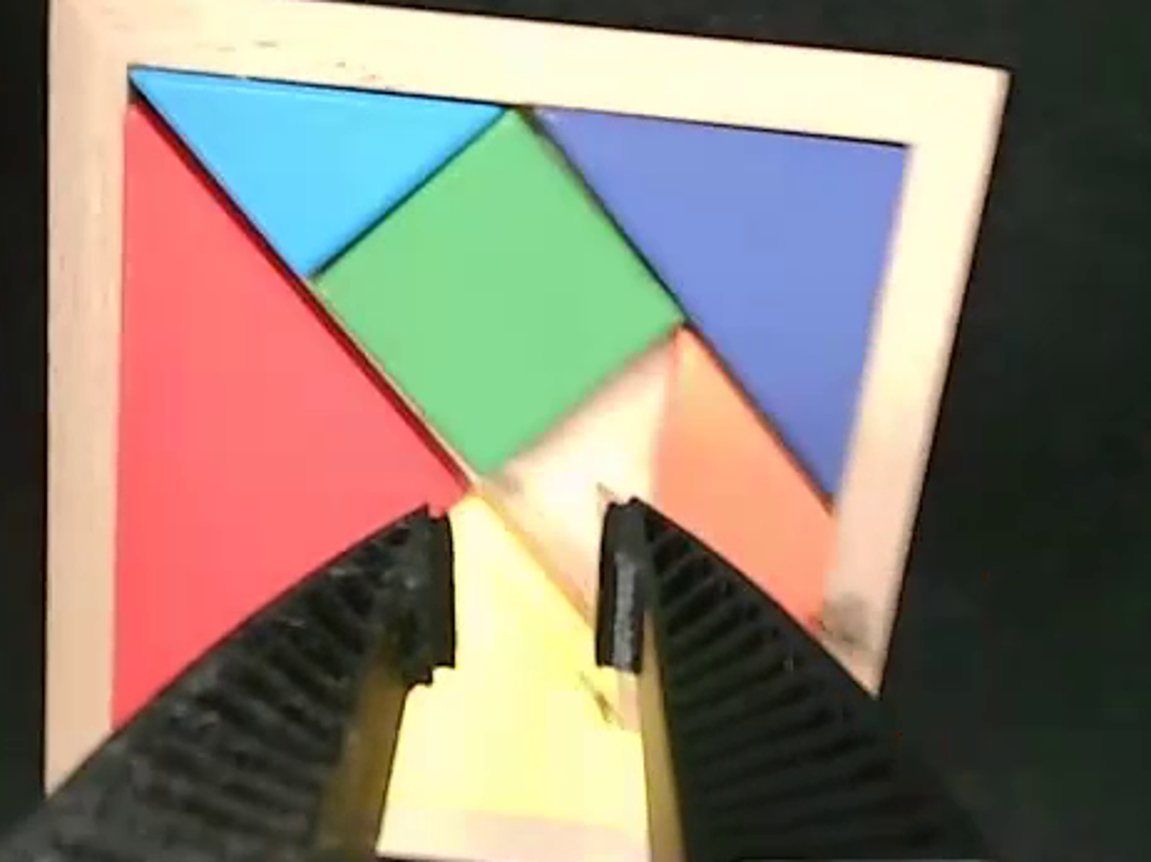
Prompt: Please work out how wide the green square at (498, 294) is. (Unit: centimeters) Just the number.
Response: 3.8

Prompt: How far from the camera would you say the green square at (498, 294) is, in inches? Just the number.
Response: 6.3

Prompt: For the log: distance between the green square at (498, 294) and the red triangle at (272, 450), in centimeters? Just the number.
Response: 4.0

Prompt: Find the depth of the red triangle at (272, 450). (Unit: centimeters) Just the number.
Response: 16.3

